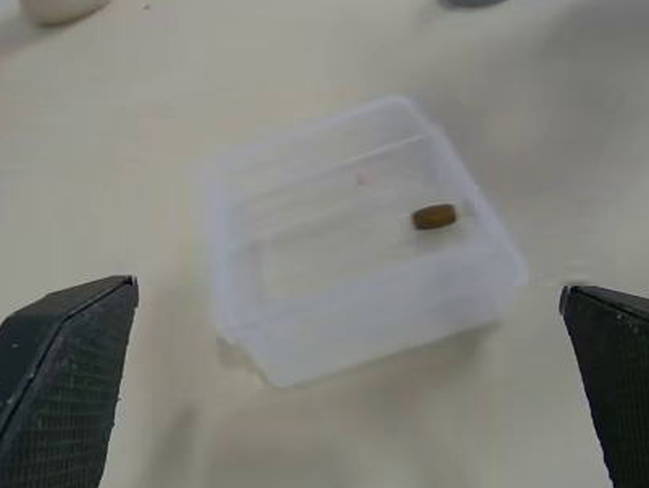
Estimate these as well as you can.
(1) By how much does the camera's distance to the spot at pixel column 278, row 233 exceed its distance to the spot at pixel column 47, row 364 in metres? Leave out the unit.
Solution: 0.200
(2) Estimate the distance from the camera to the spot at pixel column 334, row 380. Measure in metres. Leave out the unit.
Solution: 0.213
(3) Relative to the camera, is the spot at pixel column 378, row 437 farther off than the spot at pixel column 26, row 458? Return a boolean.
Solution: true
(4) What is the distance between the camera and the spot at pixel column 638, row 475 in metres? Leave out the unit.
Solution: 0.082
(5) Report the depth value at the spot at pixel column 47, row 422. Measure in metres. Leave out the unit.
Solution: 0.066
